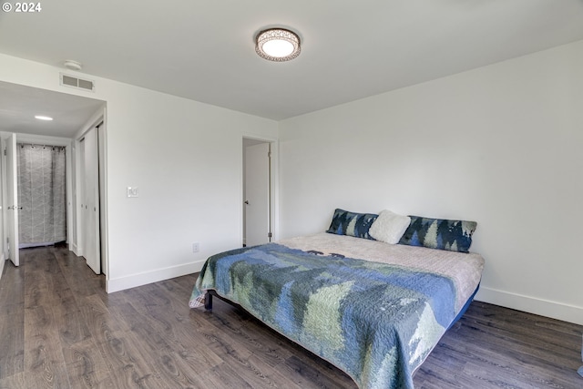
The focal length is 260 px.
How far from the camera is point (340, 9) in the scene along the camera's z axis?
176 centimetres

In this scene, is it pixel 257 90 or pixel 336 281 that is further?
pixel 257 90

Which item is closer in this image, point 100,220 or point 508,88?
point 508,88

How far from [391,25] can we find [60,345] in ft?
11.3

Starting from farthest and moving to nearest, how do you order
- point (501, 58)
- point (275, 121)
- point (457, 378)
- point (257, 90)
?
point (275, 121), point (257, 90), point (501, 58), point (457, 378)

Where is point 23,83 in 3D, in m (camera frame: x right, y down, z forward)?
(-2.47, -1.02, 2.42)

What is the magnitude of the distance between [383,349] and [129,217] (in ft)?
9.86

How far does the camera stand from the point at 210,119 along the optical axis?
12.5 ft

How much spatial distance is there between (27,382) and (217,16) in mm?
2626

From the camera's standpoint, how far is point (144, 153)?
3.18 metres

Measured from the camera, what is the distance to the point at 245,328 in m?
2.24

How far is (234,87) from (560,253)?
3599mm

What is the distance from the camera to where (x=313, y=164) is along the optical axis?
4.22 meters

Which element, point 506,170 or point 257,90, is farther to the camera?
point 257,90

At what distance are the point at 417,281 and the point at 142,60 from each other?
296 cm

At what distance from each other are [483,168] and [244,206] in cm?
395

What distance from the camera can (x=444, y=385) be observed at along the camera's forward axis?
5.21 feet

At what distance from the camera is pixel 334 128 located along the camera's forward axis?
12.9 ft

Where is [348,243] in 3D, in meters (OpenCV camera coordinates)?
(0.64, 0.55, 2.95)

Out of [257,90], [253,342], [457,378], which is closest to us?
[457,378]

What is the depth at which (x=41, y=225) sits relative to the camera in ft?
16.8

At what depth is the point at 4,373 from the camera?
168 cm

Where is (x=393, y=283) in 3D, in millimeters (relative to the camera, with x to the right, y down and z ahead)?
(674, 587, 1732)
